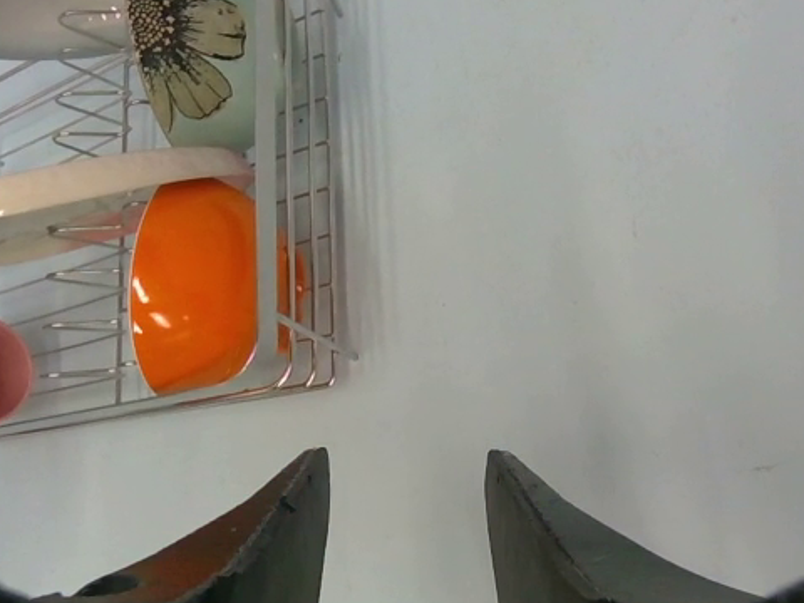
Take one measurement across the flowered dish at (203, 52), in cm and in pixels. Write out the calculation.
True size ≈ 5.2 cm
Edges: (139, 68), (255, 68)
Size in the image = 255 − 139 = 116 px
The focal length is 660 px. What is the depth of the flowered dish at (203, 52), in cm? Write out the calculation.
Depth = focal length × true size / size in the image = 660 × 5.2 / 116 = 29.6 cm
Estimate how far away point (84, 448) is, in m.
0.46
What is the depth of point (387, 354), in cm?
36.1
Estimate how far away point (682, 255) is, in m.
0.30
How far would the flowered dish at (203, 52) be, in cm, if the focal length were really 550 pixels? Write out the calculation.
Depth = focal length × true size / size in the image = 550 × 5.2 / 116 = 24.7 cm
